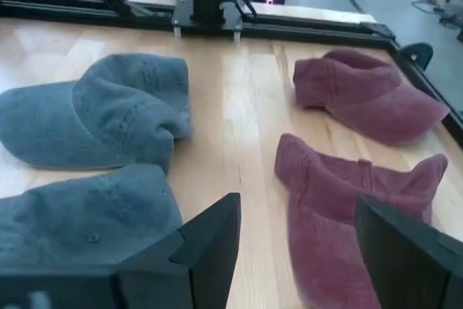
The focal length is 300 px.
1. can u tell if the red hat at (x=351, y=83) is left or right of gripper
right
2. can u tell if the grey hat at (x=105, y=120) is left or right of gripper
left
3. Question for the scene: gripper goes 20 cm ahead in its facing direction — is the red hat at (x=351, y=83) still beyond it?
Yes.
4. What's the tool-frame vertical offset between the gripper's line and the red hat at (x=351, y=83), in cm? Just the number. Positive means up.
1.6
5. Tell me whether the jaws would still fall short of the grey hat at (x=105, y=120) once pushed 9 cm along their axis.
Yes.
